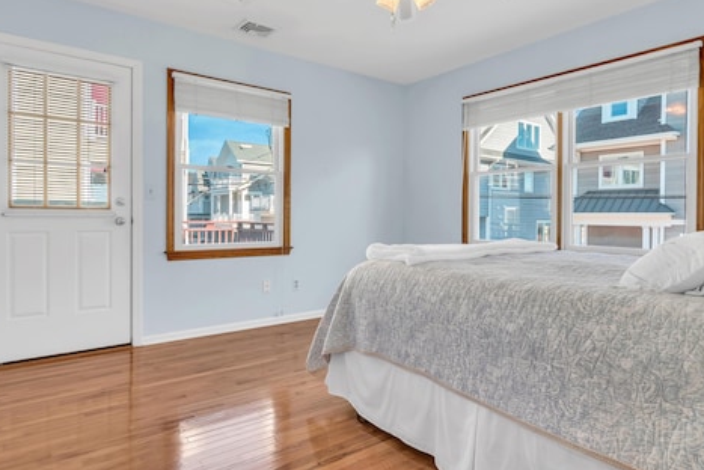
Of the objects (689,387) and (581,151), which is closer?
(689,387)

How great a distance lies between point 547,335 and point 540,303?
10 centimetres

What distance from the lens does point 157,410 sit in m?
2.36

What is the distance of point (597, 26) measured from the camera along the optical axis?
10.1 feet

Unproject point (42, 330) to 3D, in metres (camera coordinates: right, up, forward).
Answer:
(-2.05, -0.63, 3.20)

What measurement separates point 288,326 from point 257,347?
647 millimetres

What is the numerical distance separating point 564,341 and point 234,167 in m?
3.27

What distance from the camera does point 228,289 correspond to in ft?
12.7

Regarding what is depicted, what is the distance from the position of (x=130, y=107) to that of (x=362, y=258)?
95.4 inches

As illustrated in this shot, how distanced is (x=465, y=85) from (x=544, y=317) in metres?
3.34

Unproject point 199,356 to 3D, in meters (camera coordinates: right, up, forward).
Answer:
(-1.04, -0.84, 3.22)

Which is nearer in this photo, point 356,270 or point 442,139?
point 356,270

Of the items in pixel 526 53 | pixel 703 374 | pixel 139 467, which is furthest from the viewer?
pixel 526 53

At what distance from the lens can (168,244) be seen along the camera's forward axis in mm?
3577

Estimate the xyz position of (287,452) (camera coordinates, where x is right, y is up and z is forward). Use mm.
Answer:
(-259, -897, 1906)

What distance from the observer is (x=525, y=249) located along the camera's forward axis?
2562 millimetres

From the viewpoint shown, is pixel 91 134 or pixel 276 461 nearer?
pixel 276 461

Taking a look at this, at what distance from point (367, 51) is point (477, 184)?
1609mm

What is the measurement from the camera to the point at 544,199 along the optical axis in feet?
11.9

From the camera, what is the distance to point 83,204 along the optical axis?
3296 millimetres

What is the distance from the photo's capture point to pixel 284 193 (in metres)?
4.14

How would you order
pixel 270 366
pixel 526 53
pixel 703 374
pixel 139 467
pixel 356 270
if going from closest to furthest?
pixel 703 374 < pixel 139 467 < pixel 356 270 < pixel 270 366 < pixel 526 53

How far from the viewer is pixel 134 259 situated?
3460 millimetres
